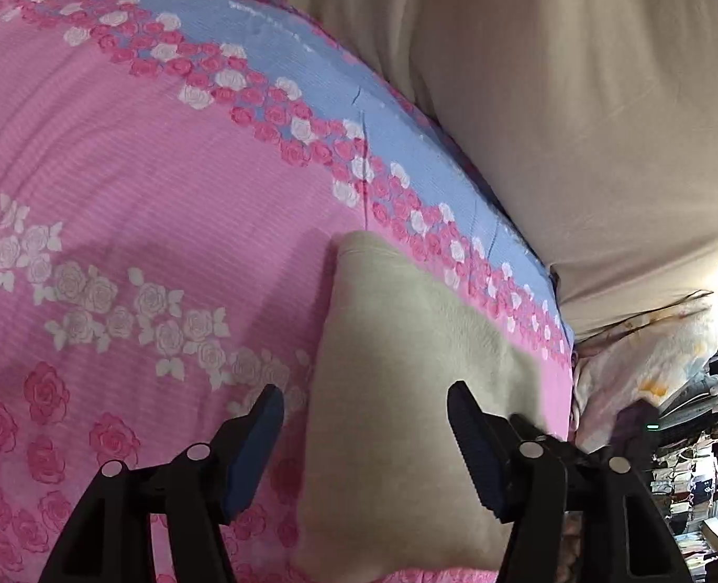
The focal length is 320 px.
- I need the actual distance from pixel (444, 158) to pixel (225, 515), not the on-screen one. (Unit: mm) Roughly is fine. Use a full sentence.
- As the crow flies, pixel (444, 158) to pixel (225, 515) is 594 millimeters.
- Locate a pink rose-print bed cover and estimate the distance from the camera (mm).
- (130, 214), 177 millimeters
- How far into the scene is pixel (195, 314), counting from the camera? (Unit: mm) Roughly is fine. Use a full sentence.
- The z-distance from the camera to pixel (195, 314) is 196 millimeters.
